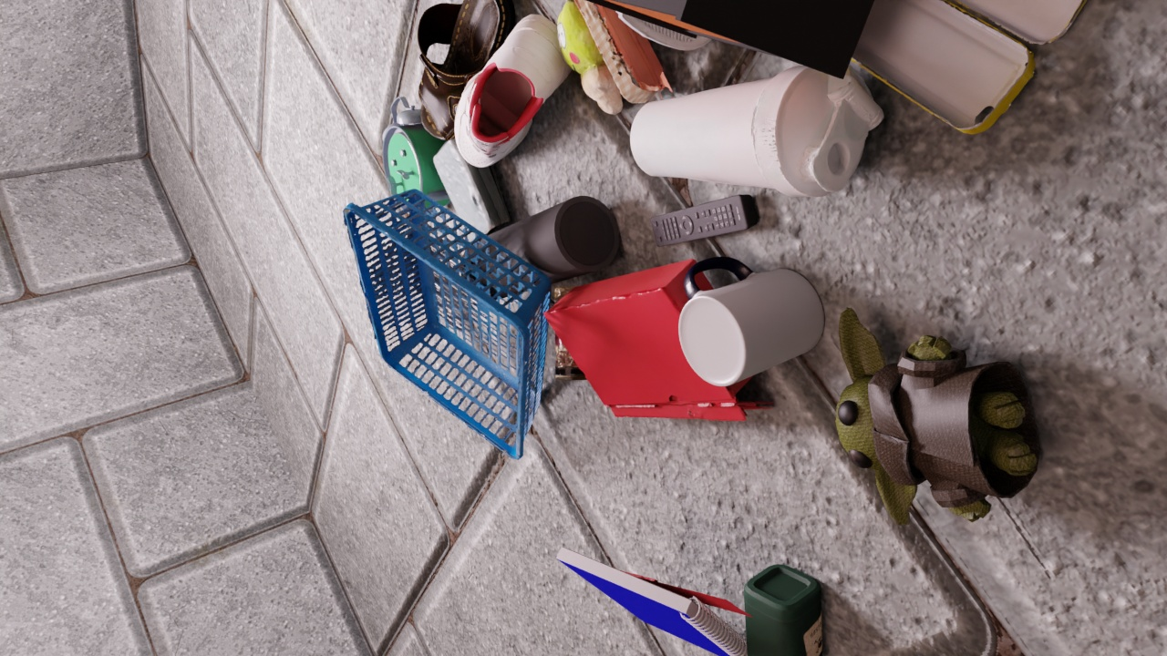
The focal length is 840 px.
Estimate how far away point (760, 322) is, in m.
0.681
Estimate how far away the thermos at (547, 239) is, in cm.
98.7
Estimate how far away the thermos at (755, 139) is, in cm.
66.9
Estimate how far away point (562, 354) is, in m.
0.927
